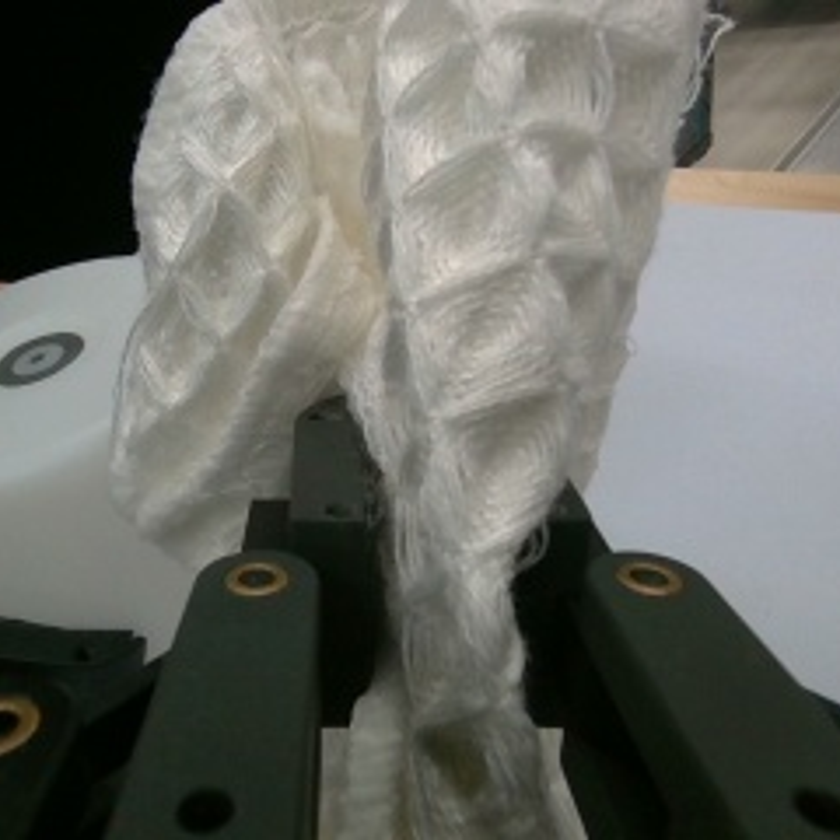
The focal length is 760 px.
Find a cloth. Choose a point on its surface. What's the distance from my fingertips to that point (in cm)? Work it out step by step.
Where the fingertips would meet: pixel (405, 463), depth ≈ 11.2 cm
Cloth: pixel (428, 316), depth ≈ 7.7 cm
Forward = object depth − fingertip depth = 7.7 − 11.2 = -3.5 cm
Right of the fingertips ≈ 0.0 cm
Down from the fingertips ≈ -1.7 cm
Straight-line distance = √(forward² + right² + down²) = √((-3.5)² + 0.0² + (-1.7)²) = 3.9 cm
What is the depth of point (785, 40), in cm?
256.3
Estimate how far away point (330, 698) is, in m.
0.081
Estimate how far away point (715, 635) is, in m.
0.064
